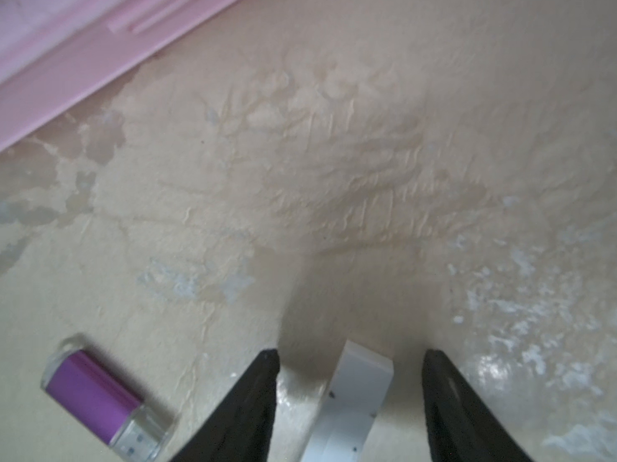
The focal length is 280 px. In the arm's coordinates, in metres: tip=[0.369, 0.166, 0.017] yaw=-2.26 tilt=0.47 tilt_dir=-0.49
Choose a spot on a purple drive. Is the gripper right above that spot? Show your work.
Purple drive: pixel (97, 398)
Where the gripper would land: (351, 370)
Gap right in the picture ~ -0.093 m
Gap up in the picture ~ -0.016 m
Picture right, in the arm's axes = (cos(yaw), sin(yaw)) = (cos(-2.26), sin(-2.26)) = (-0.636, -0.772)
Picture up, in the arm's axes = (-sin(yaw), cos(yaw)) = (0.772, -0.636)
Move = gap right * picture right + gap up * picture up = -0.093 * (-0.636, -0.772) + (-0.016) * (0.772, -0.636) = (0.047, 0.082) m
Target = tip + move = (0.369, 0.166) + (0.047, 0.082) = (0.416, 0.248) m
Distance to move = sqrt(0.047**2 + 0.082**2) = 0.095 m
Lined up (within 0.02 m)? 0.095 >= 0.02, so no
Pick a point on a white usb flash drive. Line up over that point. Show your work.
White usb flash drive: pixel (357, 394)
Where the gripper would land: (351, 370)
Gap right in the picture ~ 0.002 m
Gap up in the picture ~ -0.007 m
Picture right, in the arm's axes = (cos(yaw), sin(yaw)) = (cos(-2.26), sin(-2.26)) = (-0.636, -0.772)
Picture up, in the arm's axes = (-sin(yaw), cos(yaw)) = (0.772, -0.636)
Move = gap right * picture right + gap up * picture up = 0.002 * (-0.636, -0.772) + (-0.007) * (0.772, -0.636) = (-0.007, 0.003) m
Target = tip + move = (0.369, 0.166) + (-0.007, 0.003) = (0.362, 0.169) m
Distance to move = sqrt((-0.007)**2 + 0.003**2) = 0.008 m
Lined up before moving (within 0.02 m)? 0.008 < 0.02, so yes
